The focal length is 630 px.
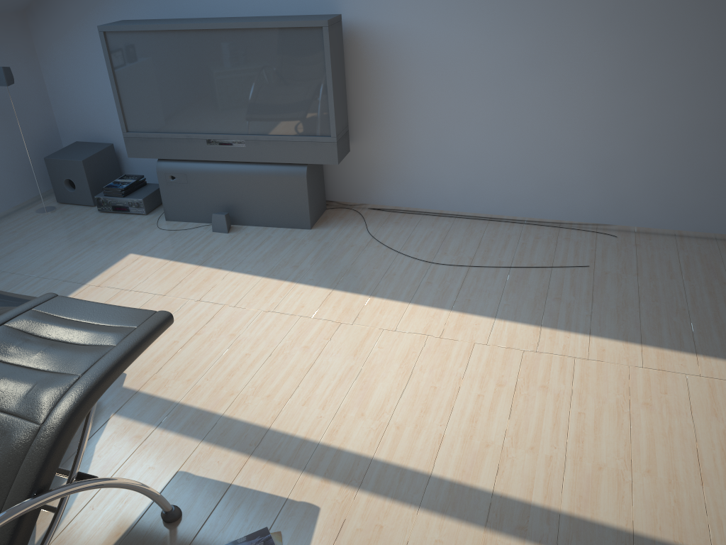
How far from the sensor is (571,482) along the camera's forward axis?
7.99 feet

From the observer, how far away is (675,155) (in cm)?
404

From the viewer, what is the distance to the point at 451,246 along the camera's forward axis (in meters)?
4.30

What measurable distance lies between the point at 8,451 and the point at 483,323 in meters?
2.34

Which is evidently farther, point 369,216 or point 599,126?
point 369,216

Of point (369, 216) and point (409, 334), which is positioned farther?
point (369, 216)

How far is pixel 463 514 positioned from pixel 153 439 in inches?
54.2

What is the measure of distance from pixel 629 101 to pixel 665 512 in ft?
8.69

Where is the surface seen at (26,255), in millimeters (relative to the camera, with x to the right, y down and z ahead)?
(-2423, -120, 4528)

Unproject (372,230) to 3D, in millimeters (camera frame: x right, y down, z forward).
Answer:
(70, -309, 4606)

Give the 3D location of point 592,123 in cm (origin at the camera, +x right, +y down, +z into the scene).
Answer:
(150, -97, 412)

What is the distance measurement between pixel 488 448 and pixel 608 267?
1824mm

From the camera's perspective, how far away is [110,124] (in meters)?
5.43

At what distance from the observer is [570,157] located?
14.0 ft

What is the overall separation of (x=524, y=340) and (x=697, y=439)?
3.07ft

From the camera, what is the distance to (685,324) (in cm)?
334

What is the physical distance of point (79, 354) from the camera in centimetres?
214

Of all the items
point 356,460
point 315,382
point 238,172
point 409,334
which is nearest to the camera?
point 356,460

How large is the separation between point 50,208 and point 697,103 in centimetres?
494

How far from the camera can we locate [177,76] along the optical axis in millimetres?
4422

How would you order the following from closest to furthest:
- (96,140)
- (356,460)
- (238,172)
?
(356,460)
(238,172)
(96,140)

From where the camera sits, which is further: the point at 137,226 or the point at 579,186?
the point at 137,226

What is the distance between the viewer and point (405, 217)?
4780mm
